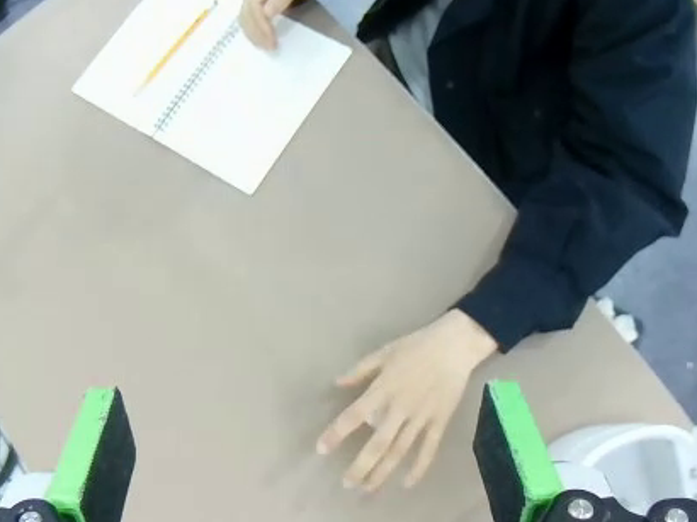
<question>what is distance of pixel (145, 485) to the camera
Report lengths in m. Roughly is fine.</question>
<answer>0.59 m</answer>
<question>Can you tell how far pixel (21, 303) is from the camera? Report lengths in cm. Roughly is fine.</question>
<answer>64 cm</answer>
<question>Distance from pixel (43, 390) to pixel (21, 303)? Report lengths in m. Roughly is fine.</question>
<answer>0.10 m</answer>
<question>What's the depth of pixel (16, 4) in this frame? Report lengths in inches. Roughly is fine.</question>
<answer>70 in</answer>
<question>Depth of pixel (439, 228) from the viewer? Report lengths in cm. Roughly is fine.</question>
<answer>64 cm</answer>
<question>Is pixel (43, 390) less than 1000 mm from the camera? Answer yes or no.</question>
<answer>yes</answer>
